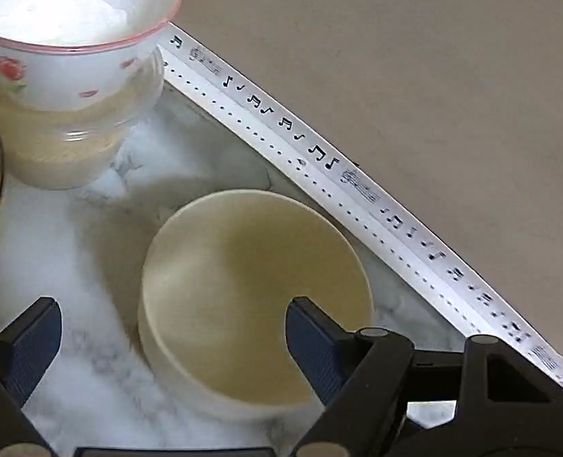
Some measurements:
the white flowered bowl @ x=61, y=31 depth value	230 mm
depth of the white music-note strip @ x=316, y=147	280 mm
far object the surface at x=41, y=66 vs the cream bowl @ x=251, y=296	The cream bowl @ x=251, y=296
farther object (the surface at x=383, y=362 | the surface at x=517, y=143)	The surface at x=517, y=143
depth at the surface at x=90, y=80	200 mm
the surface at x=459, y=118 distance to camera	222 mm
